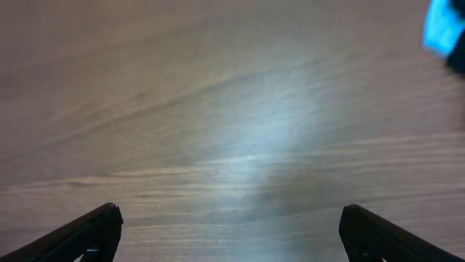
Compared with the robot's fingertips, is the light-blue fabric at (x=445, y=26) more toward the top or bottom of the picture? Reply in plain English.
The light-blue fabric at (x=445, y=26) is closer to the top edge than the robot's fingertips.
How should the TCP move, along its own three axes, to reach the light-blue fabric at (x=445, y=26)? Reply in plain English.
Shift 268 mm to the right, 67 mm up and 253 mm forward.
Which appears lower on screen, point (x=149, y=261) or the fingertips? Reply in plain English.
In the picture, point (x=149, y=261) appears lower than the fingertips.
